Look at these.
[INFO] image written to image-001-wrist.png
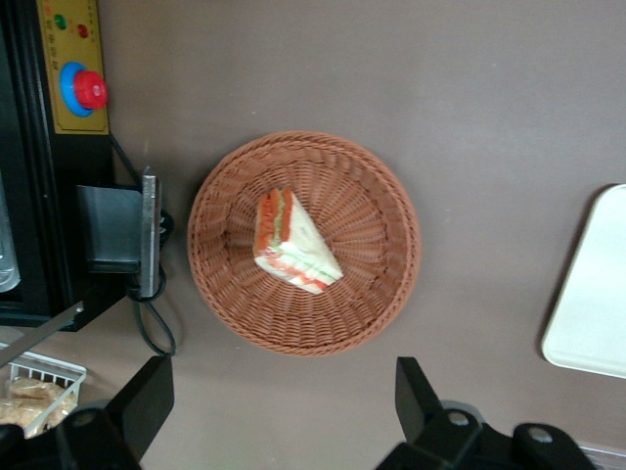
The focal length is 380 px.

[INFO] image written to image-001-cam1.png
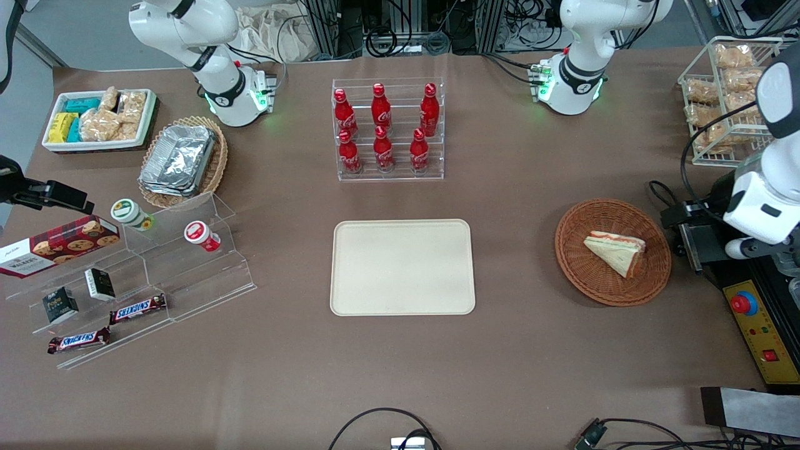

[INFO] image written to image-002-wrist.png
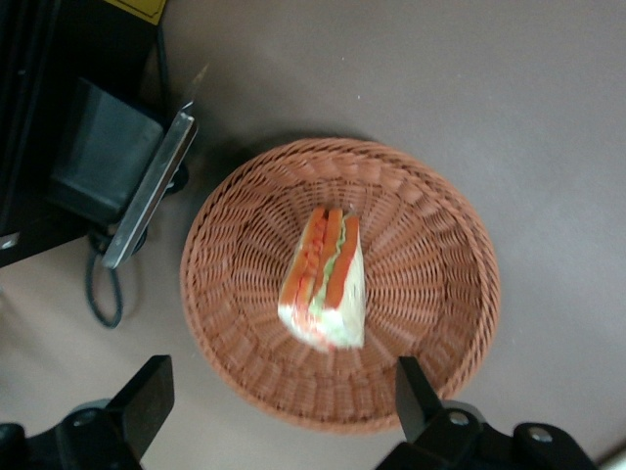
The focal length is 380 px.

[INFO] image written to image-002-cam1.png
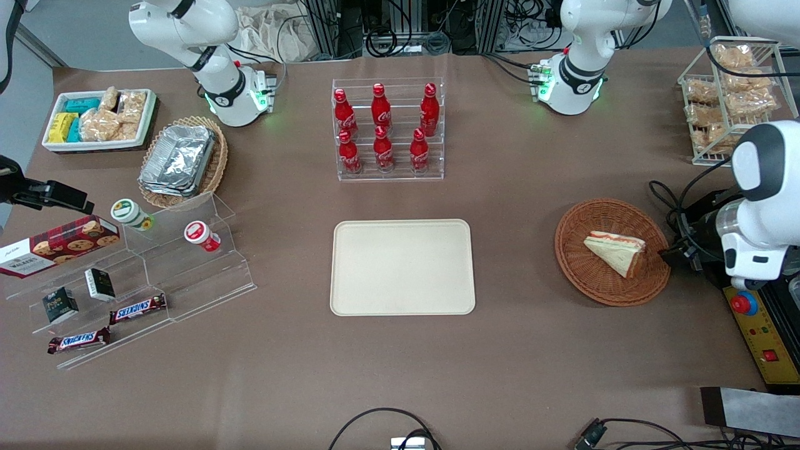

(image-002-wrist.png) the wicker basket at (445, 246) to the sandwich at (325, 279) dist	13.7 centimetres
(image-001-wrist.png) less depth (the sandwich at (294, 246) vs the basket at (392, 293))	the sandwich
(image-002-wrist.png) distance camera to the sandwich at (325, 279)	28.3 centimetres
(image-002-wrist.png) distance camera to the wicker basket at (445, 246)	35.4 centimetres
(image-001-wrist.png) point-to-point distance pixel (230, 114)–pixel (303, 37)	13.2 centimetres
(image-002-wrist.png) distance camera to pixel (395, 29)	32.9 centimetres
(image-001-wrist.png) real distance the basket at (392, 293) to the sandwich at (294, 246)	16.4 centimetres
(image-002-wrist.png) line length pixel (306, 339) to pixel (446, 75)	25.6 centimetres
